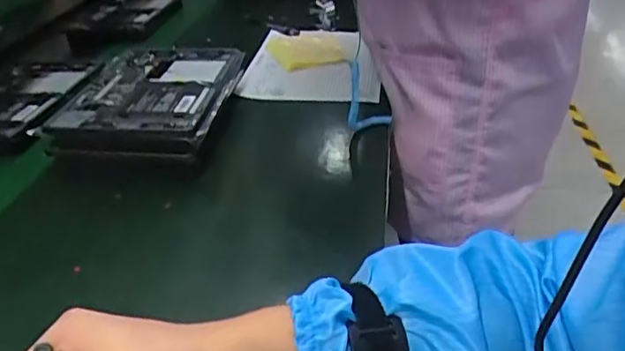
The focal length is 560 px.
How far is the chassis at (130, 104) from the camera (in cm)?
67.0
